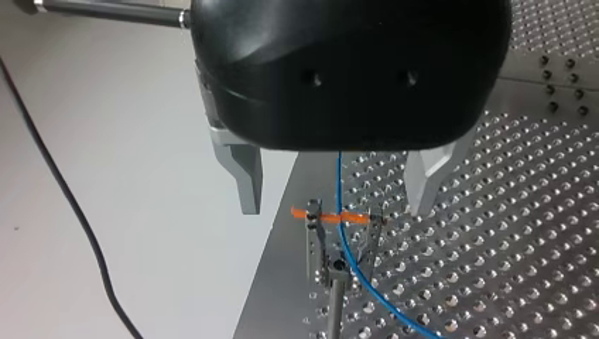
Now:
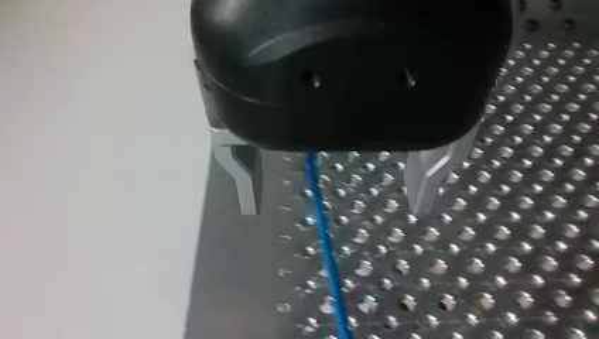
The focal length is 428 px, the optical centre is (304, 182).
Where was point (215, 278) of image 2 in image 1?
[285, 226]
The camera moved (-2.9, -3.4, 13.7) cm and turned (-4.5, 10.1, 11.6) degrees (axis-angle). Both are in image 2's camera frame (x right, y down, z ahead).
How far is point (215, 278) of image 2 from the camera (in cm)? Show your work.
In image 1: (285, 226)
Lens distortion: small
With the camera's turn undone = (285, 226) rotated by (4.5, -10.1, -11.6) degrees = (215, 204)
Disparity in y = 204 - 278 = -74 px
Pixels from centre = 204 - 182 = 22 px
Depth = (focal length * move down - pixels from centre * move ahead) / disparity = (428 * (-3.4) - 22 * 13.7) / (-74) = (-1455.2 - 301.4) / (-74) = -1756.6 / (-74) = 23.7 cm
